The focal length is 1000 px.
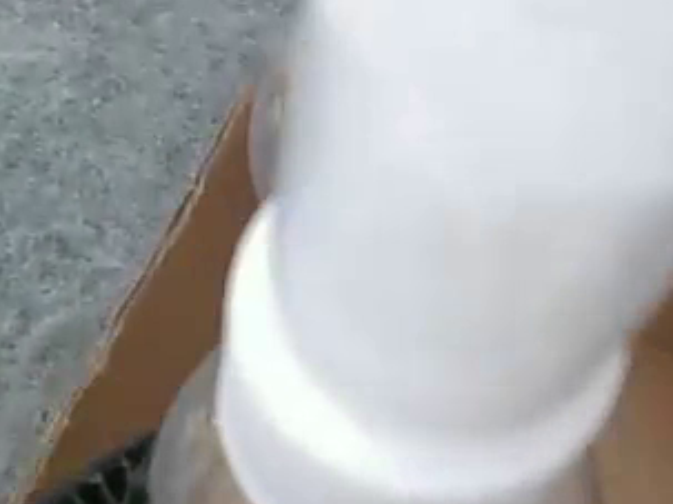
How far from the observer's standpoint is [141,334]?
158 mm

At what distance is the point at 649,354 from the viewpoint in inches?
7.42

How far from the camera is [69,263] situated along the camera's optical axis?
207mm

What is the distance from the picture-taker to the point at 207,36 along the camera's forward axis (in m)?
0.238

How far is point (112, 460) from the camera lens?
11.6cm

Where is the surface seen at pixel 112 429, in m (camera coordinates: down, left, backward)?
(0.029, 0.036, -0.159)

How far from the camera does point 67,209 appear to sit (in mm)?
213

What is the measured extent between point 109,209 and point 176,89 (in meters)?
0.035

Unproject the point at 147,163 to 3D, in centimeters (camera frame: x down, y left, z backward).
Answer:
(-2.0, 4.2, -22.0)

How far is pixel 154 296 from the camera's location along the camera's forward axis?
0.517ft

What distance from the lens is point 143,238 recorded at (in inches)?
8.26

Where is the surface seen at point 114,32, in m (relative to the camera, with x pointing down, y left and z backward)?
(-0.053, 0.053, -0.239)

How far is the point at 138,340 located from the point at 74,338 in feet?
0.149

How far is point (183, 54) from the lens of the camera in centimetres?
23.5
